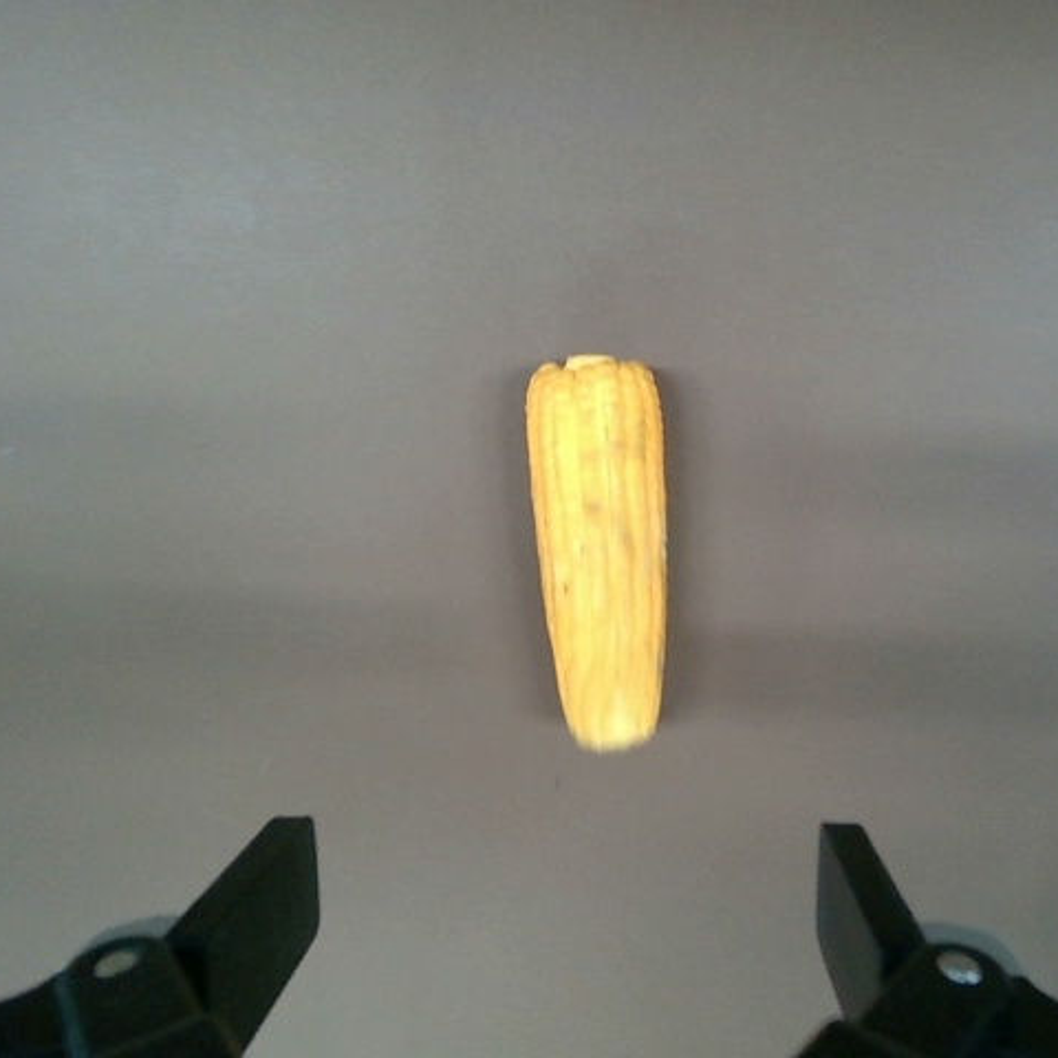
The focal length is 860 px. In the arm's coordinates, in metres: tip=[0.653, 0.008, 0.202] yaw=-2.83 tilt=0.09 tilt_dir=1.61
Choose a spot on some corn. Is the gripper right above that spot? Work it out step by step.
Corn: pixel (602, 552)
Where the gripper would land: (608, 605)
Error right in the picture ≈ -0.001 m
Error up in the picture ≈ 0.021 m
Picture right, in the arm's axes = (cos(yaw), sin(yaw)) = (cos(-2.83), sin(-2.83)) = (-0.952, -0.307)
Picture up, in the arm's axes = (-sin(yaw), cos(yaw)) = (0.307, -0.952)
Move = error right * picture right + error up * picture up = -0.001 * (-0.952, -0.307) + 0.021 * (0.307, -0.952) = (0.007, -0.020) m
Target = tip + move = (0.653, 0.008) + (0.007, -0.020) = (0.660, -0.012) m
Distance to move = sqrt(0.007^2 + (-0.020)^2) = 0.021 m
Lined up (within 0.02 m)? 0.021 >= 0.02, so no
